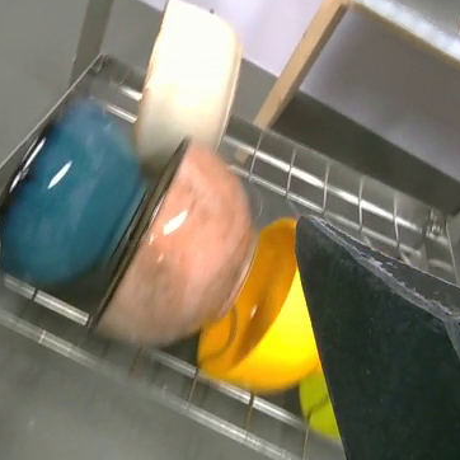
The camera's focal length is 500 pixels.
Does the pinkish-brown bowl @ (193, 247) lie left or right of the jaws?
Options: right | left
right
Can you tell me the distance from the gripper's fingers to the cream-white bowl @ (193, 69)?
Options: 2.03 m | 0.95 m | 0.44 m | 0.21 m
0.21 m
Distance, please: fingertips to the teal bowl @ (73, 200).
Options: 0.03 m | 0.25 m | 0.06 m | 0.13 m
0.13 m
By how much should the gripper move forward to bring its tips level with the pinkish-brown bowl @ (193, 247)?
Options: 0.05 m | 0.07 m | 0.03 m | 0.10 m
0.05 m
